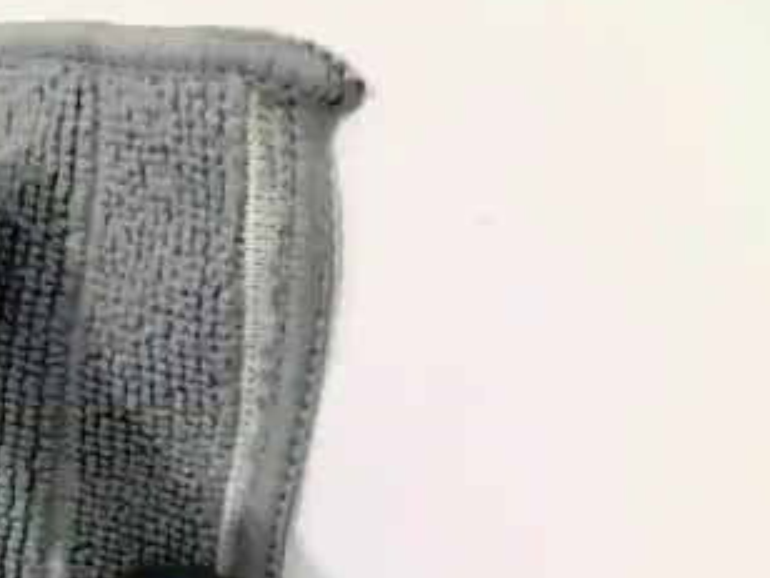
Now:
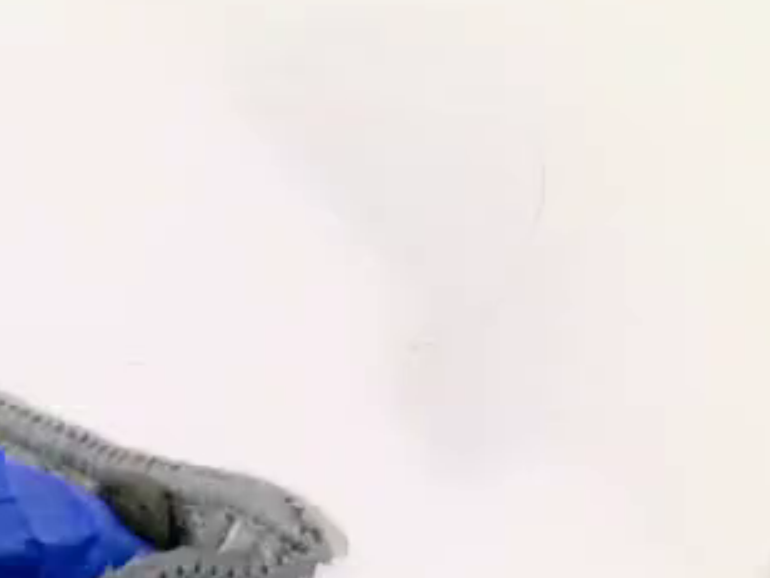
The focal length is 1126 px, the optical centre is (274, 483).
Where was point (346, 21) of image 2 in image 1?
out of view
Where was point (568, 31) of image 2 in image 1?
out of view
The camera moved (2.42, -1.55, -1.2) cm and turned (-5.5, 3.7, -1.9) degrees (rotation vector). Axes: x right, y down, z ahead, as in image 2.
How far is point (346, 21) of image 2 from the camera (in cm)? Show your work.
In image 1: out of view, so can't triangulate
Depth by eye ≈ 8.8 cm
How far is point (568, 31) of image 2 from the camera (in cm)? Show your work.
In image 1: out of view, so can't triangulate
Depth by eye ≈ 8.1 cm
